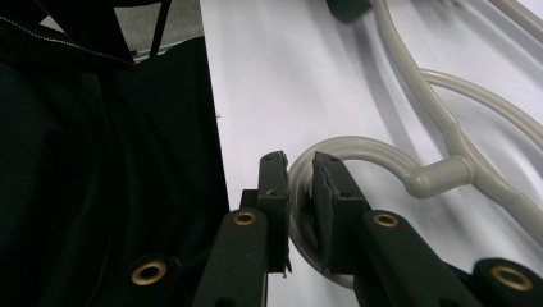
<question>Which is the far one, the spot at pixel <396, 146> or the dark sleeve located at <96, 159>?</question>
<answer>the dark sleeve located at <96, 159></answer>
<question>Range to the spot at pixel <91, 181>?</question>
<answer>217 millimeters</answer>
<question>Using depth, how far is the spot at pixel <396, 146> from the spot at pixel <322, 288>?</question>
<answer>92 millimeters</answer>
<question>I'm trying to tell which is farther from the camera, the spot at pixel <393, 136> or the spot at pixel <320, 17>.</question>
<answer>the spot at pixel <320, 17></answer>
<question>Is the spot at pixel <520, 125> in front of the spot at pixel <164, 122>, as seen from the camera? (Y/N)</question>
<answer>Y</answer>
